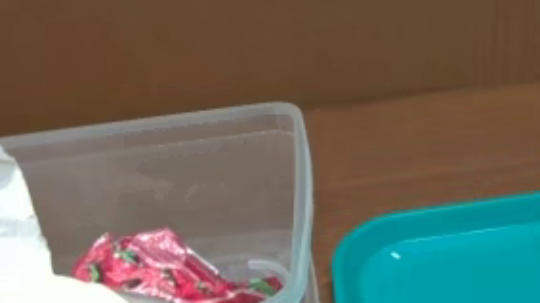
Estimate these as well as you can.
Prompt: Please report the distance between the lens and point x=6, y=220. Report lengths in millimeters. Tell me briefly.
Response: Along the camera's viewing axis, point x=6, y=220 is 359 mm out.

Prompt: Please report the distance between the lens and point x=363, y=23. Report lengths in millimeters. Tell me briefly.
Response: Along the camera's viewing axis, point x=363, y=23 is 585 mm out.

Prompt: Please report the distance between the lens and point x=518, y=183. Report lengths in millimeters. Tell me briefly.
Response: Along the camera's viewing axis, point x=518, y=183 is 434 mm out.

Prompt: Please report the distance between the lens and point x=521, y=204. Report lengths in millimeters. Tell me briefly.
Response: Along the camera's viewing axis, point x=521, y=204 is 388 mm out.

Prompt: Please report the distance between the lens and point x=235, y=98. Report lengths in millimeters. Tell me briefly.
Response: Along the camera's viewing axis, point x=235, y=98 is 635 mm out.

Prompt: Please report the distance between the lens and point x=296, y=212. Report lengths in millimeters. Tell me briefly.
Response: Along the camera's viewing axis, point x=296, y=212 is 260 mm out.

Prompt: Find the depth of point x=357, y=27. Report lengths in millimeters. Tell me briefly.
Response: The distance from the camera to point x=357, y=27 is 586 mm.

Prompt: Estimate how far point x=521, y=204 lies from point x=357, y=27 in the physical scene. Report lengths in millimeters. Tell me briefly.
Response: The actual distance between point x=357, y=27 and point x=521, y=204 is close to 262 mm.

